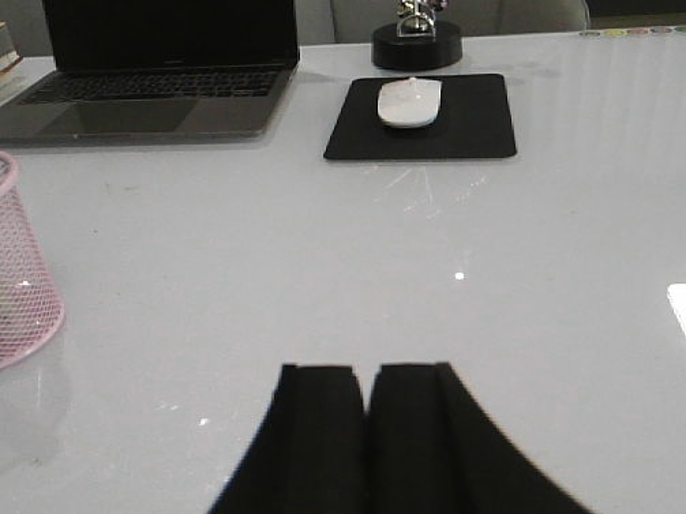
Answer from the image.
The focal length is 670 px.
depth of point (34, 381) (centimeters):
36.9
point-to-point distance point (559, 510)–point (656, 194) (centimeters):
45.8
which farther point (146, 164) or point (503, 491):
point (146, 164)
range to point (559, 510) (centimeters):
7.3
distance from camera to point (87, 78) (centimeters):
78.4
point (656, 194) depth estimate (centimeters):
47.8
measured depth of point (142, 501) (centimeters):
29.8
